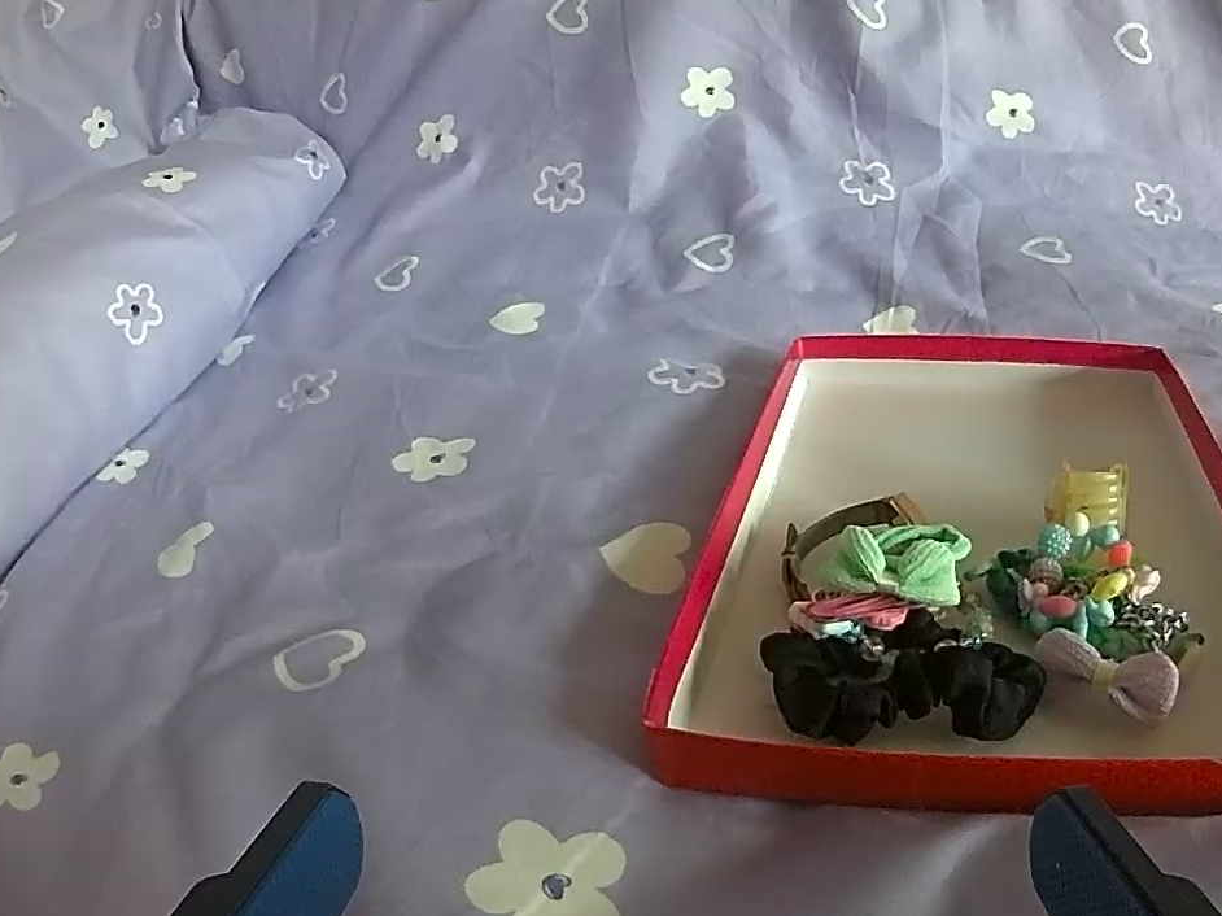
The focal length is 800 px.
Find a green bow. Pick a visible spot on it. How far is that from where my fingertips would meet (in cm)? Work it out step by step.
Where the fingertips would meet: at (694, 773), depth ≈ 13.1 cm
Green bow: at (910, 561), depth ≈ 25.2 cm
Ahead = object depth − fingertip depth = 25.2 − 13.1 = 12.1 cm
Right of the fingertips ≈ 6.9 cm
Down from the fingertips ≈ -3.6 cm
Straight-line distance = √(ahead² + right² + down²) = √(12.1² + 6.9² + (-3.6)²) = 14.4 cm
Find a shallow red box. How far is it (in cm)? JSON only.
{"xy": [967, 426], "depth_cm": 38.2}
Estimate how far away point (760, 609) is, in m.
0.30
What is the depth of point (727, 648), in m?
0.28
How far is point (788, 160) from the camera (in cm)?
54.6
